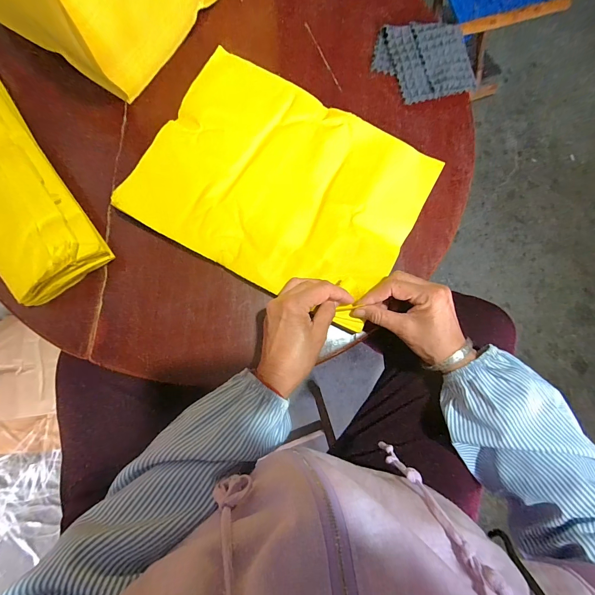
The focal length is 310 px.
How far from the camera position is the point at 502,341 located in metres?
0.420

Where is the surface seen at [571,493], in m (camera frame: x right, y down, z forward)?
(0.245, 0.175, 0.275)

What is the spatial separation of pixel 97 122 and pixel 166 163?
15.7 centimetres

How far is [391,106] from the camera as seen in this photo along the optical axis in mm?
461

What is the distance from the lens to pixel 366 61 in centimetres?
47.4

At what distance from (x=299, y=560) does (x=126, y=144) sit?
509mm

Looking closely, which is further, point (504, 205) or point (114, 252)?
point (504, 205)

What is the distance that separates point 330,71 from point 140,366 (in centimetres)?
50.5

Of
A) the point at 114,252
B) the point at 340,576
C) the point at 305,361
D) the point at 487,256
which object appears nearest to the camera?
the point at 340,576

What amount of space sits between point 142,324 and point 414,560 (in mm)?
363

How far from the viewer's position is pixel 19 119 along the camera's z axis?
15.85 inches

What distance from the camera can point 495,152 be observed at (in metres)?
1.028

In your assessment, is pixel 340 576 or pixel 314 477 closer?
pixel 340 576

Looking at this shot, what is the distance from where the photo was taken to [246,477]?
22.6cm

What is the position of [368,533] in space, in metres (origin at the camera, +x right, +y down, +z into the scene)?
(0.045, 0.149, 0.195)

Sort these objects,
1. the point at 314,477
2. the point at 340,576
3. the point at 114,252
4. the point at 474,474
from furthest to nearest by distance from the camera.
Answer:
the point at 114,252, the point at 474,474, the point at 314,477, the point at 340,576

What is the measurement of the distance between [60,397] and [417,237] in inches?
20.89

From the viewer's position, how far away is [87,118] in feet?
1.479

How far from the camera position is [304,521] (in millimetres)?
188

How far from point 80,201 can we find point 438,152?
0.512m

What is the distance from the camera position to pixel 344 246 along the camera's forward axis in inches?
15.77

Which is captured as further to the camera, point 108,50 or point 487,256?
point 487,256

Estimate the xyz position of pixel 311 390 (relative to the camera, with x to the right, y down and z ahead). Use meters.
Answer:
(0.038, 0.262, 0.864)
